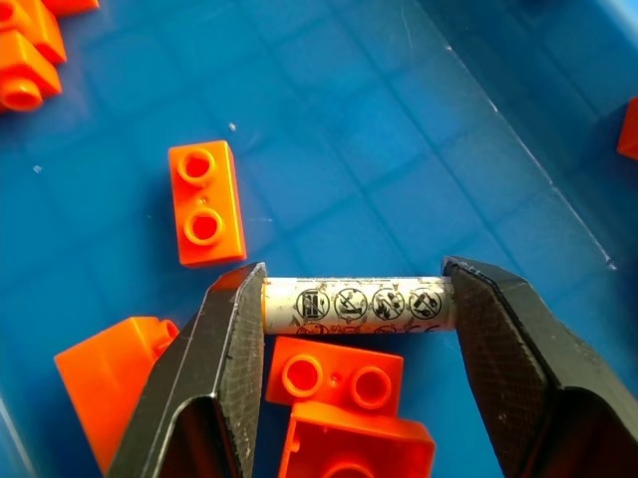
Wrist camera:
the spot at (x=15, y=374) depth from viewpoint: 10.1 cm
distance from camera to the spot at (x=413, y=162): 12.4 cm
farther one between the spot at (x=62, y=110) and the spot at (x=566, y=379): the spot at (x=62, y=110)
